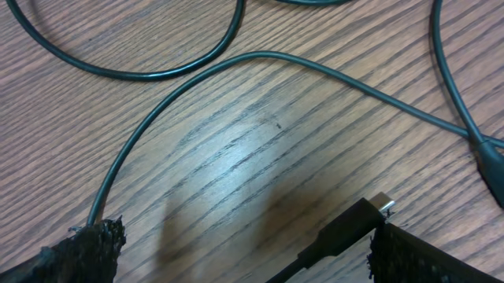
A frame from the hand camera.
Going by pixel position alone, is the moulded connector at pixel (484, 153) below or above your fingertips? above
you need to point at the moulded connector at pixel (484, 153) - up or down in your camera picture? up
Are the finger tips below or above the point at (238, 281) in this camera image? above
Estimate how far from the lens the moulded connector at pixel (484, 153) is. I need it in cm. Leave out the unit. 13.0
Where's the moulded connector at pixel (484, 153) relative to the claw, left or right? right
